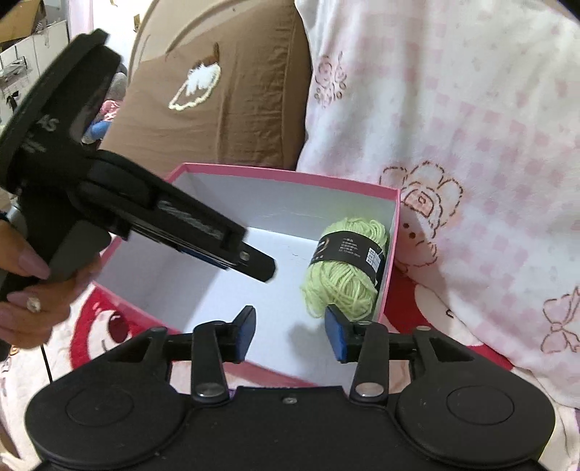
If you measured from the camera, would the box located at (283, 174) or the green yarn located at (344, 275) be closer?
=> the green yarn
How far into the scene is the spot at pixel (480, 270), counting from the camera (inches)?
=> 8.7 inches
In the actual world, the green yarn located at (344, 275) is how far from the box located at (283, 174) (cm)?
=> 13.2 centimeters
